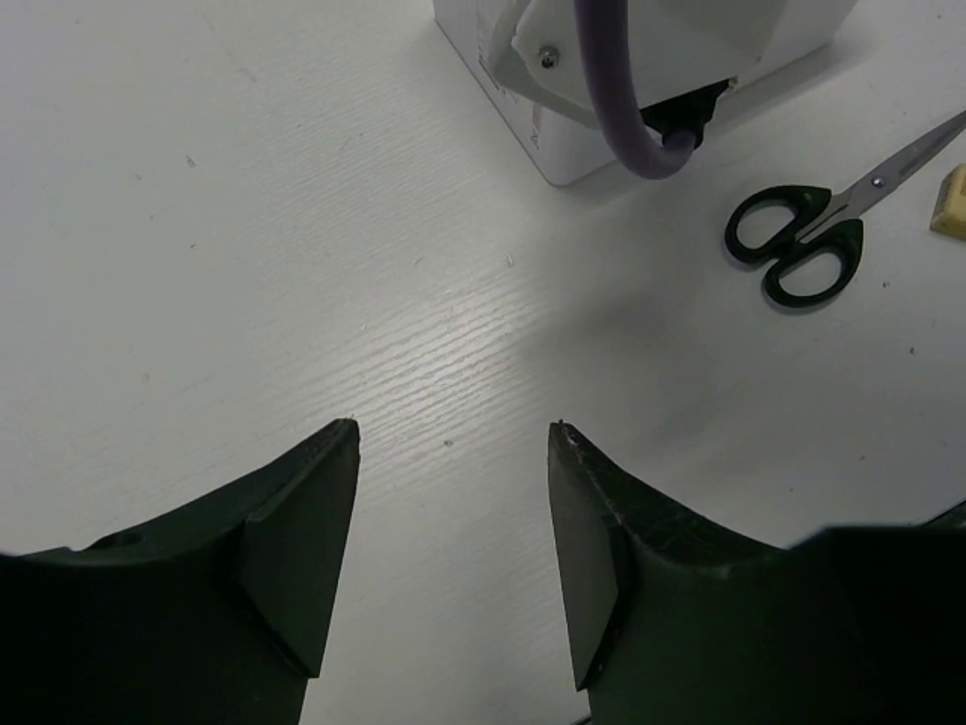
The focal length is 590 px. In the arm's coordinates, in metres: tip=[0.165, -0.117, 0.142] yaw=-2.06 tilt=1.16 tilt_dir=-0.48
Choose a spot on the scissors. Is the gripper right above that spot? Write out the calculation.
Scissors: at (826, 225)
Going straight down, the gripper lands at: (469, 483)
Gap right in the picture: about 0.182 m
Gap up in the picture: about 0.126 m
Picture right, in the arm's axes = (cos(yaw), sin(yaw)) = (cos(-2.06), sin(-2.06)) = (-0.470, -0.883)
Picture up, in the arm's axes = (-sin(yaw), cos(yaw)) = (0.883, -0.470)
Move = gap right * picture right + gap up * picture up = 0.182 * (-0.470, -0.883) + 0.126 * (0.883, -0.470) = (0.026, -0.220) m
New position = tip + move = (0.165, -0.117) + (0.026, -0.220) = (0.191, -0.337) m
Length of the move = sqrt(0.026^2 + (-0.220)^2) = 0.222 m
Lined up (within 0.02 m)? 0.222 >= 0.02, so no
